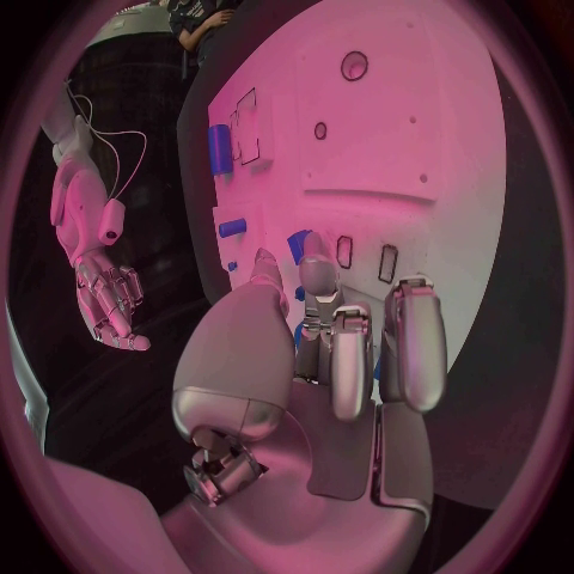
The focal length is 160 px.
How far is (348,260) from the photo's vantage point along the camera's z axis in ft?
0.422

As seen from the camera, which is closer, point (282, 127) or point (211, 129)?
point (282, 127)

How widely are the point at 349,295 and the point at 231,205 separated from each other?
20.3 cm

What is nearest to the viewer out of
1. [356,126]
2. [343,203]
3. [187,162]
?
[356,126]

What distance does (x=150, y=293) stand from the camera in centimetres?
82.3

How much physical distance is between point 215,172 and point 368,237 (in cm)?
21.2

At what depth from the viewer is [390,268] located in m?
0.106

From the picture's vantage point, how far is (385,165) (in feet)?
0.279

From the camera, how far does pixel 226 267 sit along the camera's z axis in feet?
0.961

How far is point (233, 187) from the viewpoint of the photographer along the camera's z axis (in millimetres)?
222

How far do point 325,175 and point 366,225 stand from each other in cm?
4.7

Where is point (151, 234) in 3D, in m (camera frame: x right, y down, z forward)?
(-0.833, -0.248, 0.742)

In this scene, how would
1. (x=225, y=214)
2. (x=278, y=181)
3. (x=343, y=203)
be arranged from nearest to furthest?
(x=343, y=203) → (x=278, y=181) → (x=225, y=214)

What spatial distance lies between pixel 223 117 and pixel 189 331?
87.6 centimetres

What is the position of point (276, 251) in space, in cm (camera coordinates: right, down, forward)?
(-1.5, -3.5, 19.9)

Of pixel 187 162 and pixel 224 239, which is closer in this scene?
pixel 224 239

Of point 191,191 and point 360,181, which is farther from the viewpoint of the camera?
point 191,191

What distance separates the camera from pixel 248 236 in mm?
216

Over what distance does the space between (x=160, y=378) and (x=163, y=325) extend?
14.50 inches

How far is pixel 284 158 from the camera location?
14.8 centimetres

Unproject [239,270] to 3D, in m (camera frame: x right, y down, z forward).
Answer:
(-0.083, -0.021, 0.263)

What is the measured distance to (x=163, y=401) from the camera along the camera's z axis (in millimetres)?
482

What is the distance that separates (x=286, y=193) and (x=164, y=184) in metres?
0.954
